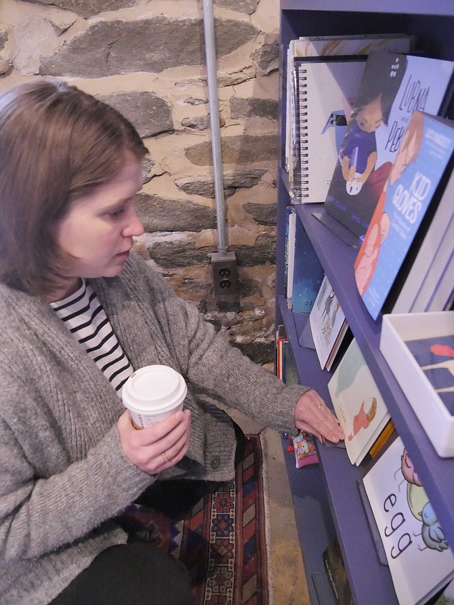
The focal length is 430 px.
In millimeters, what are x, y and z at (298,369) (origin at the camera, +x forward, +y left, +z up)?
(1122, -185, -173)

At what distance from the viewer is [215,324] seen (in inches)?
69.9

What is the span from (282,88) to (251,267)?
27.0 inches

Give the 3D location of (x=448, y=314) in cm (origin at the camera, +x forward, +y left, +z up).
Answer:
(54, -28, -2)

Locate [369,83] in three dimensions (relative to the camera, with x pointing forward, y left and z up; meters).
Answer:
(0.83, -0.27, 0.42)

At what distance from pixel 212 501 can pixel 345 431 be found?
0.79m

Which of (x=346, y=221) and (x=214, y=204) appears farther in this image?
(x=214, y=204)

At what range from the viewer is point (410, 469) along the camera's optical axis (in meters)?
0.74

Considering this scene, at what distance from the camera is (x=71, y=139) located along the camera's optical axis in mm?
713

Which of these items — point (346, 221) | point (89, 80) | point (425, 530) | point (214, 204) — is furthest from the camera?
point (214, 204)

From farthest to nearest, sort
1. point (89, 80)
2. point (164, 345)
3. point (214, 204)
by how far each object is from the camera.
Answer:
1. point (214, 204)
2. point (89, 80)
3. point (164, 345)

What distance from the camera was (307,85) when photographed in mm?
944

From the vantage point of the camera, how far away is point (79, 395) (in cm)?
86

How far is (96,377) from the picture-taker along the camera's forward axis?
0.88m

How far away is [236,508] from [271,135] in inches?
48.9

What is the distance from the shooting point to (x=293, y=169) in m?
0.99

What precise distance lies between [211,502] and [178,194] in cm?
106

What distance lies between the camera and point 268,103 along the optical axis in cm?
131

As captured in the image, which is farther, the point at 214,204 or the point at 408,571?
the point at 214,204

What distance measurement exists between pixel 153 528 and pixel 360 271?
121 cm

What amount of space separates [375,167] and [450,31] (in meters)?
0.31

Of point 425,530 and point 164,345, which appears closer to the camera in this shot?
point 425,530

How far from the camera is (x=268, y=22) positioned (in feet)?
3.92
